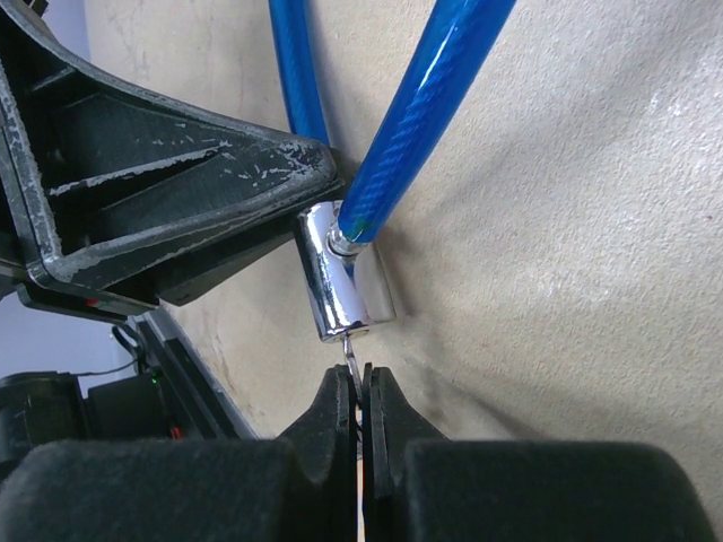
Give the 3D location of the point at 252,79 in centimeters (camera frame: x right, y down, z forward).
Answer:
(-5.0, -8.8, 22.6)

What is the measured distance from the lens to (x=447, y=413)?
0.16 m

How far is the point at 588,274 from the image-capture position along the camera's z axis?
110 mm

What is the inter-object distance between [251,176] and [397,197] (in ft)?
0.17

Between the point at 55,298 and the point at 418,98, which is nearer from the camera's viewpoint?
the point at 418,98

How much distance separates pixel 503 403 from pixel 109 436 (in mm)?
356

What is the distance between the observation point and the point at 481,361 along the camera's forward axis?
140 millimetres

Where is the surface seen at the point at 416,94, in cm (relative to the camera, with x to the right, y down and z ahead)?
(1.1, -3.5, 9.7)

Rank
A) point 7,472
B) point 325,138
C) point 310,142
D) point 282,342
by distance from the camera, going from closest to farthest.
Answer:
point 310,142 < point 325,138 < point 282,342 < point 7,472

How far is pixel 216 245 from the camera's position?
0.543 ft

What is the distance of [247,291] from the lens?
0.898 ft

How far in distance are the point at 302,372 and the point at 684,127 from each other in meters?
0.19

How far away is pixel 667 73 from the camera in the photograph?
0.296ft

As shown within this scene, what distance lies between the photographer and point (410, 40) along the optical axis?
5.58 inches

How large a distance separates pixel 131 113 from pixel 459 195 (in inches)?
4.09

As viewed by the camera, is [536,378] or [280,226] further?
[280,226]

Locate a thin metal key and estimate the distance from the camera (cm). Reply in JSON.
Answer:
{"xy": [350, 356], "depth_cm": 15.0}

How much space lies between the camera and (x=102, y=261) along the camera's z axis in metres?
0.13
